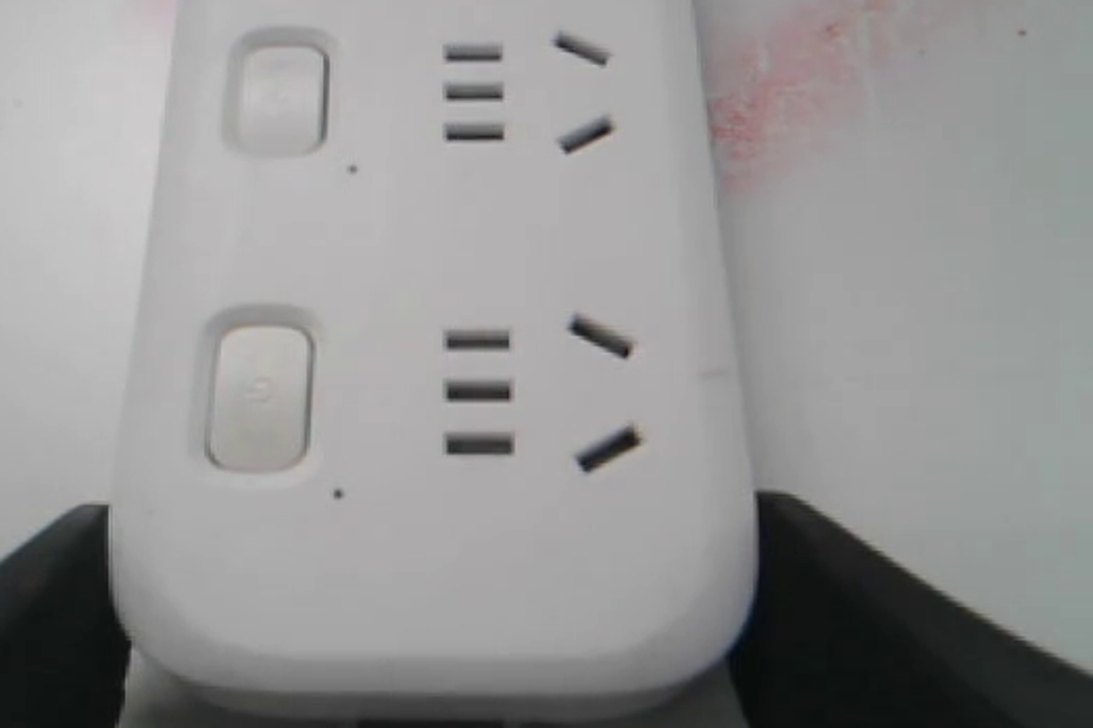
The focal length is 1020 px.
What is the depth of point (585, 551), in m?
0.10
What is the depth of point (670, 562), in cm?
10.0
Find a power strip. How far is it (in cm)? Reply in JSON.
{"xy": [426, 307], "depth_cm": 11.2}
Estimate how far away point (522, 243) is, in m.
0.12
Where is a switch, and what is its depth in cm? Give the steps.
Pixel: (261, 391)
Edge pixels: (255, 472), (263, 327)
Size in pixels = sqrt((263 - 255)^2 + (472 - 327)^2) = 145 px
Physical size ≈ 1.6 cm
Depth = focal length * physical size / size in pixels = 1020 * 1.6 / 145 = 11.3 cm
